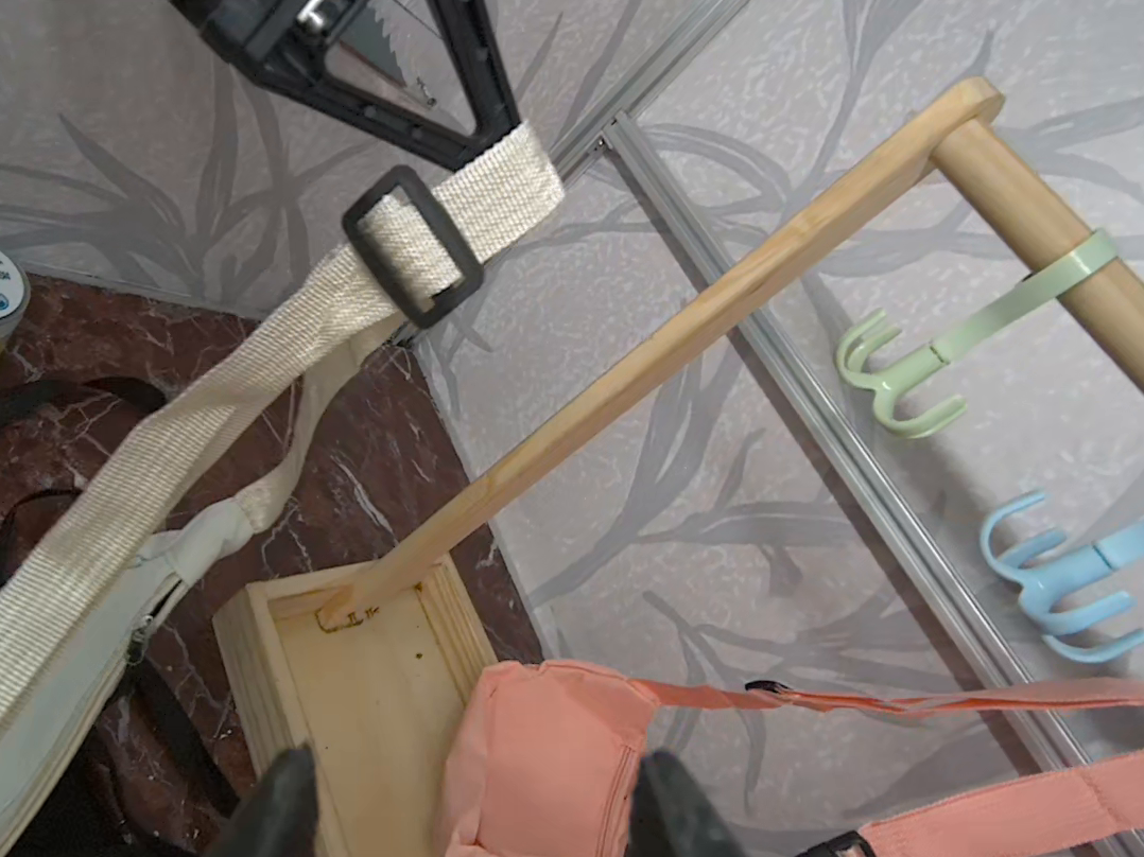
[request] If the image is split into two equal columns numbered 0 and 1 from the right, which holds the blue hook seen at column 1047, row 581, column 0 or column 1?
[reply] Column 0
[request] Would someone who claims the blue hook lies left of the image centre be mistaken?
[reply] Yes
